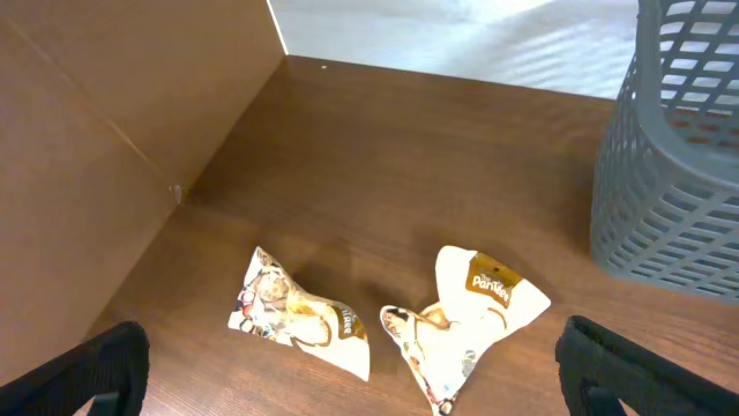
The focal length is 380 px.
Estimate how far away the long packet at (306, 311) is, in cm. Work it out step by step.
Real span: about 18.1 cm
Opposite edges: (243, 287), (366, 335)
Span in the image = sqrt((366 - 243)^2 + (335 - 287)^2) = 132 px
Distance from the camera = focal length * real span / span in the image = 380 * 18.1 / 132 = 52.1 cm
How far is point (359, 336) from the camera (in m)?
0.47
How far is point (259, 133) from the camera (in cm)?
74.6
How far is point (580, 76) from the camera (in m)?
0.65
